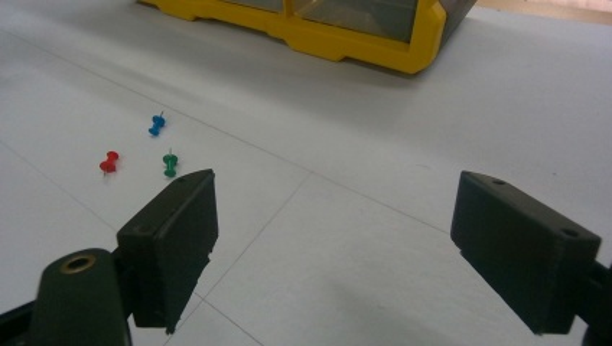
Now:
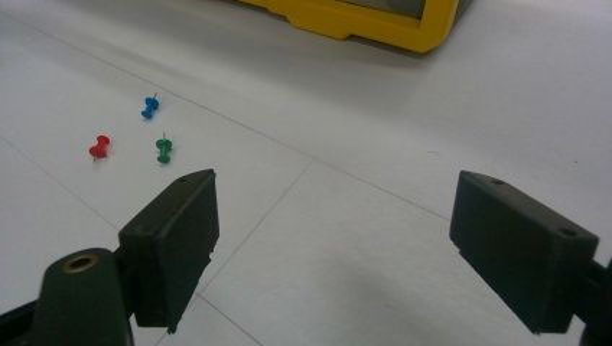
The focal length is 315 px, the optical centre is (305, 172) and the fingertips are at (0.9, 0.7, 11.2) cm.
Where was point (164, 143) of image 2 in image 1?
[170, 158]
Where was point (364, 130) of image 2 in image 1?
[358, 145]
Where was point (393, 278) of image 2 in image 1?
[385, 283]
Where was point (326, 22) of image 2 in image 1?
[322, 45]
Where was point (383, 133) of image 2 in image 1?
[375, 148]
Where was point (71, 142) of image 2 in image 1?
[82, 157]
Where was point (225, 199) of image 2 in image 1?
[228, 210]
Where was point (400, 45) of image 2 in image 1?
[391, 66]
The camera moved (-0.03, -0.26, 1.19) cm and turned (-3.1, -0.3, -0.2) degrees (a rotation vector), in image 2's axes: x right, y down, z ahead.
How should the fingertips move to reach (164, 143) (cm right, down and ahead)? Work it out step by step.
Match in image 1: (170, 158)
Lens distortion: small
With the camera's turn undone = (170, 158) rotated by (3.1, 0.3, 0.2) degrees = (172, 140)
Disparity in x = 172 - 164 = 8 px, too small to triangulate
Depth by eye: about 18.6 cm
Right of the camera = (x - centre x) * depth / focal length = (164 - 305) * 18.6 / 315 = -8.3 cm
Down from the camera = (y - centre y) * depth / focal length = (143 - 172) * 18.6 / 315 = -1.7 cm
From the fingertips = (right, down, depth) - fingertips = (-8.3, -1.7, 18.6) - (0.9, 0.7, 11.2) = (-9.2, -2.4, 7.4) cm
Would the fingertips close on that exact spot? no
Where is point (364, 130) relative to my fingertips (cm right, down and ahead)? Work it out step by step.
Match in image 1: (358, 145)
Lens distortion: small
With the camera's turn undone = (358, 145) rotated by (3.1, 0.3, 0.2) degrees = (360, 128)
Disparity in x = 360 - 364 = -4 px, too small to triangulate
Depth by eye: about 19.4 cm
Right of the camera = (x - centre x) * depth / focal length = (364 - 305) * 19.4 / 315 = 3.6 cm
Down from the camera = (y - centre y) * depth / focal length = (130 - 172) * 19.4 / 315 = -2.6 cm
From the fingertips = (right, down, depth) - fingertips = (3.6, -2.6, 19.4) - (0.9, 0.7, 11.2) = (2.7, -3.3, 8.2) cm
Would the fingertips close on that exact spot? no
